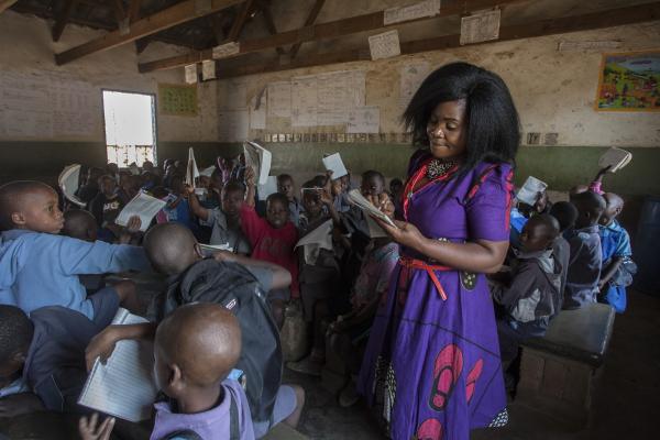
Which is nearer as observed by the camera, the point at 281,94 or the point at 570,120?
the point at 570,120

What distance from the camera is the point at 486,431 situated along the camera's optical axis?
1918 mm

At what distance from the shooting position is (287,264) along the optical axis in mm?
2684

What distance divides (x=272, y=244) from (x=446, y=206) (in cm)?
167

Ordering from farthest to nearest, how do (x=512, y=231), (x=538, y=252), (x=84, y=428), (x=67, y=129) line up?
(x=67, y=129) > (x=512, y=231) > (x=538, y=252) > (x=84, y=428)

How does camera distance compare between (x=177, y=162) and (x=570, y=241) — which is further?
(x=177, y=162)

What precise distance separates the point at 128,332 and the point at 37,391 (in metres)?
0.64

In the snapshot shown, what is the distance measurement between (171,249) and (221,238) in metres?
1.51

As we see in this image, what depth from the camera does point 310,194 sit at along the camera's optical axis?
3.29 meters

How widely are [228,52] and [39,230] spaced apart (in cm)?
487

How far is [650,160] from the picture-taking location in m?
4.41

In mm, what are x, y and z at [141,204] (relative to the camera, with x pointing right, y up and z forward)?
(-1088, 92, 2256)

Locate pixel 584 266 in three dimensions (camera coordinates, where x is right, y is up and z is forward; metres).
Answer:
(1.65, -0.30, 2.53)

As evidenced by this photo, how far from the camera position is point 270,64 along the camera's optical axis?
8023mm

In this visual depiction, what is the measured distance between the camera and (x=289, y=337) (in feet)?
8.46

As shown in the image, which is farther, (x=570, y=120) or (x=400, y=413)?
(x=570, y=120)

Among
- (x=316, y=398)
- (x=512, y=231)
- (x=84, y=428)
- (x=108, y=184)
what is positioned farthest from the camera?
(x=108, y=184)

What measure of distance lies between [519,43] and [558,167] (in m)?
1.74

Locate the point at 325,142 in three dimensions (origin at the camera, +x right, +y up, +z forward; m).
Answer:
(-0.10, 1.50, 7.56)

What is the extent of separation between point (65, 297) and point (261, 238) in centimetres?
125

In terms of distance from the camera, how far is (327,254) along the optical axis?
253 cm

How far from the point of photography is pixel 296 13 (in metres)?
7.76

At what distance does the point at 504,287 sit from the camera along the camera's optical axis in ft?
6.17
